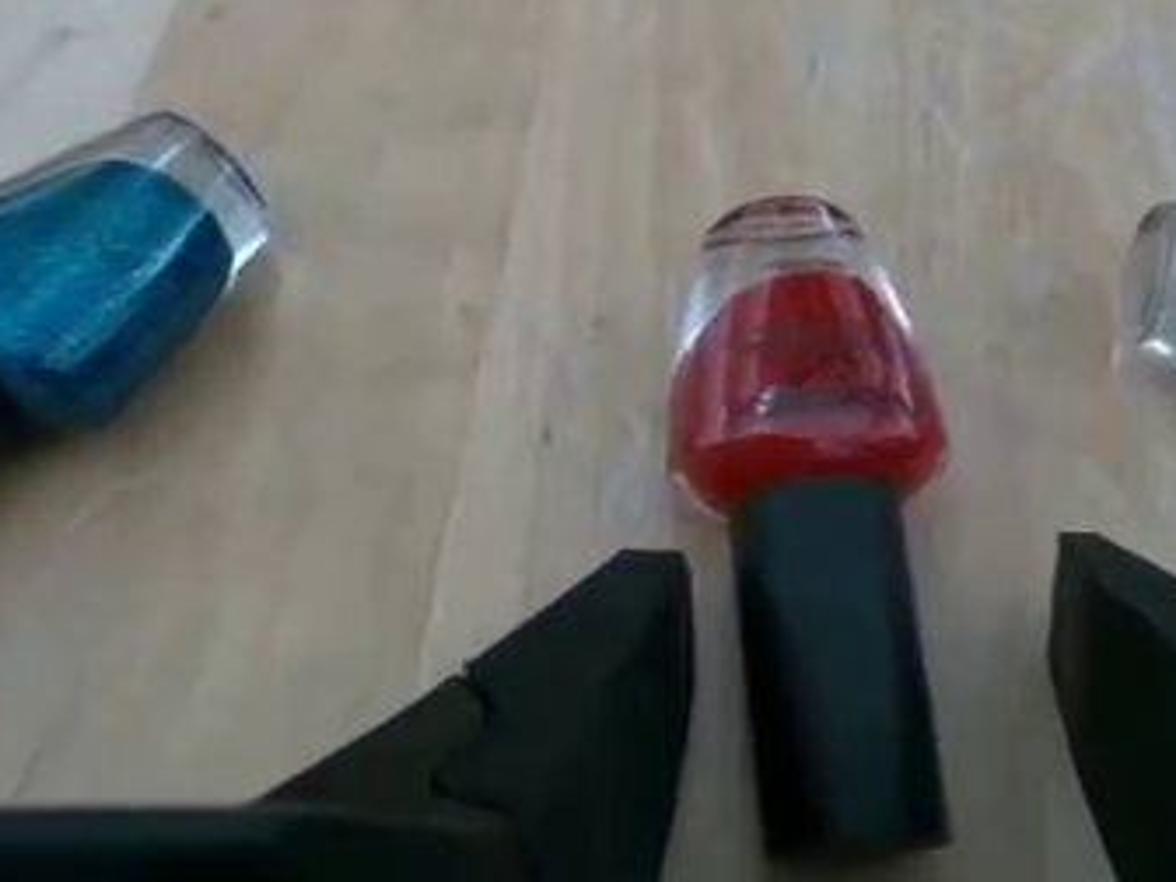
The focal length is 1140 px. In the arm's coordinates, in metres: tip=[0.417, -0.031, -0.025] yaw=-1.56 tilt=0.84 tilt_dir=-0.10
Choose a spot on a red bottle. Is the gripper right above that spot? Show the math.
Red bottle: pixel (810, 400)
Spot straight below the gripper: (859, 573)
Offset right in the picture ≈ -0.006 m
Offset up in the picture ≈ 0.012 m
Picture right, in the arm's axes = (cos(yaw), sin(yaw)) = (cos(-1.56), sin(-1.56)) = (0.011, -1.000)
Picture up, in the arm's axes = (-sin(yaw), cos(yaw)) = (1.000, 0.011)
Move = offset right × picture right + offset up × picture up = -0.006 × (0.011, -1.000) + 0.012 × (1.000, 0.011) = (0.012, 0.006) m
Target = tip + move = (0.417, -0.031) + (0.012, 0.006) = (0.429, -0.025) m
Distance to move = √(0.012² + 0.006²) = 0.013 m
Lined up (within 0.02 m)? 0.013 < 0.02, so yes
